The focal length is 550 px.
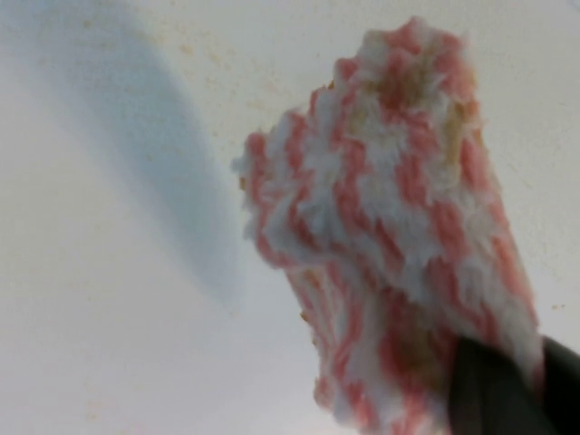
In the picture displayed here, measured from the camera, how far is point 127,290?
245 millimetres

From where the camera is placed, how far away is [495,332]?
0.104m

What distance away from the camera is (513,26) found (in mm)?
321

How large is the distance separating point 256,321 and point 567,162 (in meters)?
0.220

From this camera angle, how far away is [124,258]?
0.244 meters

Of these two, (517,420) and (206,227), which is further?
(206,227)

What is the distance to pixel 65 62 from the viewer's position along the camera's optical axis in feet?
0.762

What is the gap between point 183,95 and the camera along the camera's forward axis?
252 millimetres

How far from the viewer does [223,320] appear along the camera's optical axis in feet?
0.864

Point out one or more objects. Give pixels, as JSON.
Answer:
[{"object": "cloth", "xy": [399, 227]}]

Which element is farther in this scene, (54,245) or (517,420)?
(54,245)

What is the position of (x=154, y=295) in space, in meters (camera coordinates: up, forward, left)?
(-0.033, 0.250, 0.058)

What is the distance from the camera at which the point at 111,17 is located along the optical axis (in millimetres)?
238

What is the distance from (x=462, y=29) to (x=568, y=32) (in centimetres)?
7.8

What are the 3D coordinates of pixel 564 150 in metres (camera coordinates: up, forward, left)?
(0.045, 0.341, -0.173)

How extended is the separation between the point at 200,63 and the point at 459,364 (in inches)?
7.61

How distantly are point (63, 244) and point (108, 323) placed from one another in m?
0.040

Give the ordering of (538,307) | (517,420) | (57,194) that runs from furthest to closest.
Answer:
(538,307)
(57,194)
(517,420)
